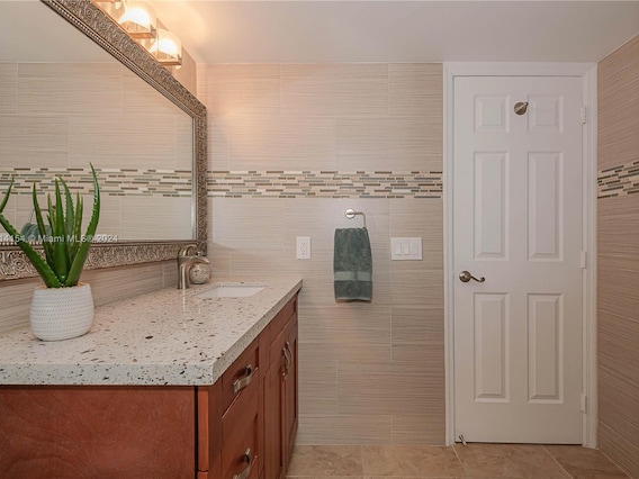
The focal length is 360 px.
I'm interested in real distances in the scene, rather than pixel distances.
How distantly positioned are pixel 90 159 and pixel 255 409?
0.98 metres

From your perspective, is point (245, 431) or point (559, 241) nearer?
point (245, 431)

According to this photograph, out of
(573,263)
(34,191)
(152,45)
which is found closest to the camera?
(34,191)

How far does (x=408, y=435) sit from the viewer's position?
80.1 inches

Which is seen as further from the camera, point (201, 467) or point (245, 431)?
point (245, 431)

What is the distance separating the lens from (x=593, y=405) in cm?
198

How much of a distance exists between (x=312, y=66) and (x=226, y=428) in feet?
6.22

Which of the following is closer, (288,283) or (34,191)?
(34,191)

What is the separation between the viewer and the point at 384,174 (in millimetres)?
2051

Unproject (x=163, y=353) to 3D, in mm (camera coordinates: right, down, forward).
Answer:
(-333, 244, 783)

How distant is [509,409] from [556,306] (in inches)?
25.9

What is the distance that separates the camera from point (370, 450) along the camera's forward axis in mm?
2002

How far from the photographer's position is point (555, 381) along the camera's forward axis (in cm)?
202

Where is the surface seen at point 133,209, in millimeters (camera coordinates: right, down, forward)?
(-750, -121, 1482)

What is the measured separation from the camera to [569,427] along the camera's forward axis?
2006 mm

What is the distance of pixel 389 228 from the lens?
205 centimetres

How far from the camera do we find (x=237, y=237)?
6.91 feet

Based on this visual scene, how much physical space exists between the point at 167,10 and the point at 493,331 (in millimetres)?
2324

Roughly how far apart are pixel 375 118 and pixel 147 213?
4.26 ft

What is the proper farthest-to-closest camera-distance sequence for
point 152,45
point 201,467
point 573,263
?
point 573,263
point 152,45
point 201,467

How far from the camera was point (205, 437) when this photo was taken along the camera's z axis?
75cm

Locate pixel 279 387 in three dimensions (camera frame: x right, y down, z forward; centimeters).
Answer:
(-17, 63, 153)

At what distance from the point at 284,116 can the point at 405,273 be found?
3.76 ft
